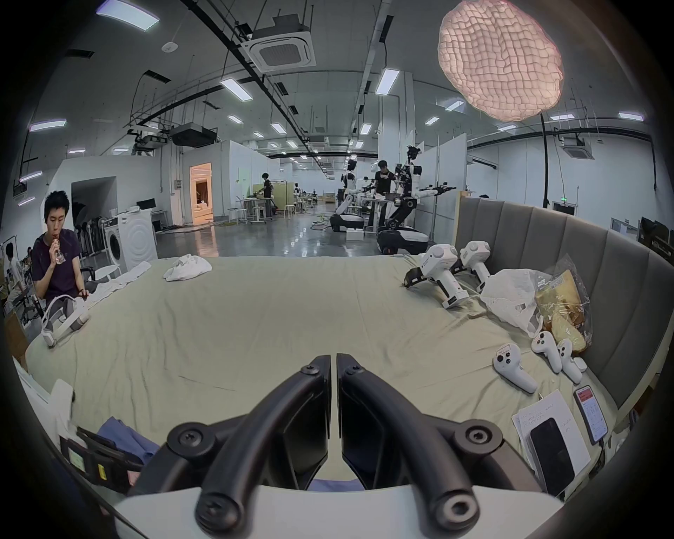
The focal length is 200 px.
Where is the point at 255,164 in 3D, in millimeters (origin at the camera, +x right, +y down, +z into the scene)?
(-3029, -3903, 6323)

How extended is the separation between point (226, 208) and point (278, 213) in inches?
74.47

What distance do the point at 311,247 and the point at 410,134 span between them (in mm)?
2926

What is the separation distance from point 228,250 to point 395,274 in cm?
312.6

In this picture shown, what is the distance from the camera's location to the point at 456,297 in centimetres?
52.9

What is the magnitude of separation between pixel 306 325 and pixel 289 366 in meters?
0.144

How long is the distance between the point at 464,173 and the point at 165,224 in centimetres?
844.9

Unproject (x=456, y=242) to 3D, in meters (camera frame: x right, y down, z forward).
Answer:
(0.673, -0.155, 0.998)

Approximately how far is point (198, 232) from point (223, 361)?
18.937 ft

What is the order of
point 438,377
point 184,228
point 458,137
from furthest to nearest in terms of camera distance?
point 184,228 > point 458,137 > point 438,377

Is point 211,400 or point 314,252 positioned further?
point 314,252

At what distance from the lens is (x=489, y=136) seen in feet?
16.308

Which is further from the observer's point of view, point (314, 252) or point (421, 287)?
point (314, 252)

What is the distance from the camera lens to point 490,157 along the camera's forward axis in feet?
18.939

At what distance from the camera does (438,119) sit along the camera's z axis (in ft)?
17.333

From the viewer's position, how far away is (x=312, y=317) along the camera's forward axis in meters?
0.520

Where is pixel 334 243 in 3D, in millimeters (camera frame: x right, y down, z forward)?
(-45, -446, 3364)

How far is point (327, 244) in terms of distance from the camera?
3321mm

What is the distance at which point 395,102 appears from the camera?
4482 mm

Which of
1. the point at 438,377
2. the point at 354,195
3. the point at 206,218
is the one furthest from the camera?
the point at 206,218

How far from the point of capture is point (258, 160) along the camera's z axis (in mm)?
6333

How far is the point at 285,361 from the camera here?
0.370 m

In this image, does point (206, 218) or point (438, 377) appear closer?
point (438, 377)
